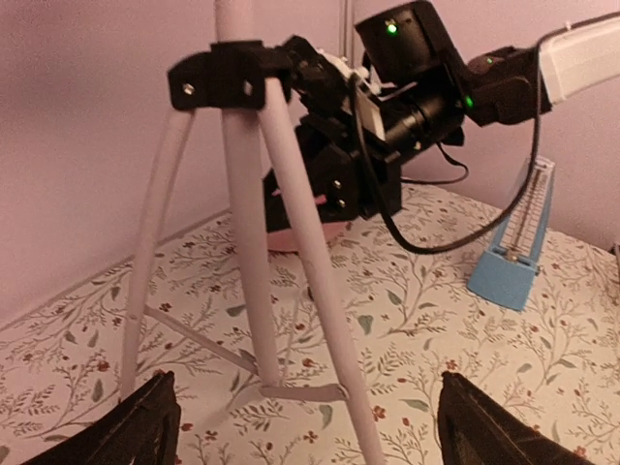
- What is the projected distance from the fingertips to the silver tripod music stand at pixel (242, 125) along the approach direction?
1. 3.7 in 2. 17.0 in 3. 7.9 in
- 1.
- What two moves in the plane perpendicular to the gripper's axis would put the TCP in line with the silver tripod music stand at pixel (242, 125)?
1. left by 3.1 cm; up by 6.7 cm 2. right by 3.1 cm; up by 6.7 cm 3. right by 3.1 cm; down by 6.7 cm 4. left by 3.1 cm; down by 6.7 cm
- 1.
